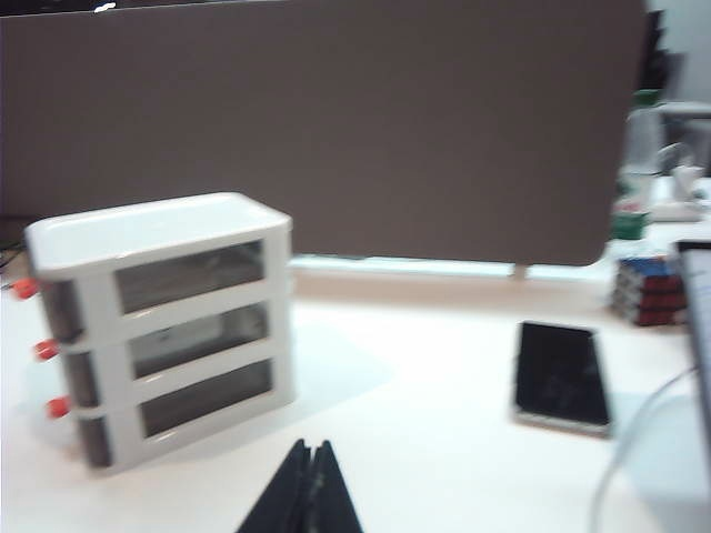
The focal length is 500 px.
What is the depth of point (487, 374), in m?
0.457
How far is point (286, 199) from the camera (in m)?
0.679
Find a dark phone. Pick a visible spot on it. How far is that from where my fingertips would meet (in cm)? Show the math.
Where the fingertips would meet: pixel (314, 461), depth ~ 9.6 cm
Dark phone: pixel (559, 382), depth ~ 42.3 cm
Ahead = object depth - fingertip depth = 42.3 - 9.6 = 32.7 cm
Right of the fingertips ~ 17.4 cm
Down from the fingertips ~ 6.1 cm
Distance = sqrt(ahead**2 + right**2 + down**2) = sqrt(32.7**2 + 17.4**2 + 6.1**2) = 37.5 cm
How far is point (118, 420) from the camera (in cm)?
34.7
